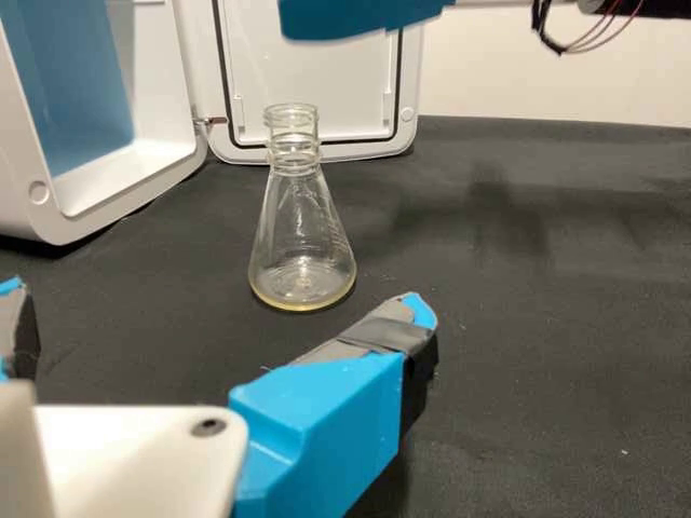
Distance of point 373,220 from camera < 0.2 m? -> No.
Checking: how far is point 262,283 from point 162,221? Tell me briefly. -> They're about 0.202 m apart.
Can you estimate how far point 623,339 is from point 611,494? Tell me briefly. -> ~0.123 m
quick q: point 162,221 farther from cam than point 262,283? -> Yes.
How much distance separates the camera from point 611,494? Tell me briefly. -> Depth: 0.219 m.
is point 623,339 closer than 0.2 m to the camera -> No.
